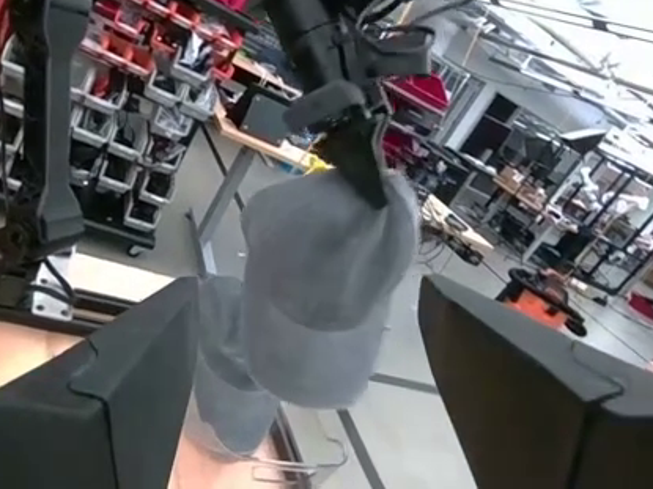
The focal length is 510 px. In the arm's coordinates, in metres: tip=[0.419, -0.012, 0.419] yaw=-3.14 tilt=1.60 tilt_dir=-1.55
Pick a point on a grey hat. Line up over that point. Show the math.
Grey hat: pixel (329, 246)
Spot straight below the gripper: below the image
Error right in the image ≈ 0.088 m
Error up in the image ≈ 0.283 m
Image right, in the arm's axes = (cos(yaw), sin(yaw)) = (cos(-3.14), sin(-3.14)) = (-1.000, -0.002)
Image up, in the arm's axes = (-sin(yaw), cos(yaw)) = (0.002, -1.000)
Move = error right × image right + error up × image up = 0.088 × (-1.000, -0.002) + 0.283 × (0.002, -1.000) = (-0.087, -0.283) m
Target = tip + move = (0.419, -0.012) + (-0.087, -0.283) = (0.332, -0.295) m
Length of the move = √((-0.087)² + (-0.283)²) = 0.296 m
Lined up before the move (within 0.02 m)? 0.296 ≥ 0.02, so no
